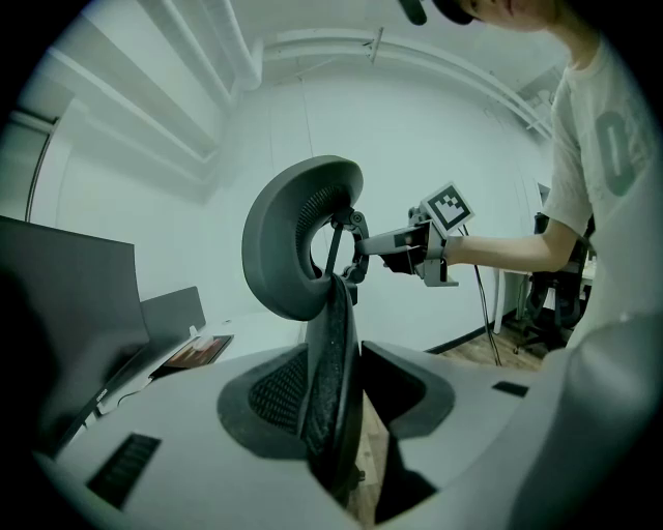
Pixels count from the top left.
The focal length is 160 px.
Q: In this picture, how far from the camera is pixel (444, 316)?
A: Its depth is about 111.4 cm.
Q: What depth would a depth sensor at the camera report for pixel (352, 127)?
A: Approximately 94.0 cm.
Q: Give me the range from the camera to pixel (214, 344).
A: About 53.4 cm from the camera.
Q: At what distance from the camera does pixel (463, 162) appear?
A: 97.4 cm from the camera.
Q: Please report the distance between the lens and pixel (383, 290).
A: Approximately 107.6 cm.
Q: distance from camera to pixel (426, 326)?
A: It's roughly 111.9 cm from the lens.
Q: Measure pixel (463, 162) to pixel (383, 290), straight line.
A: Looks like 135.2 cm.
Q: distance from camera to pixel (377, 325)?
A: 110.4 cm.
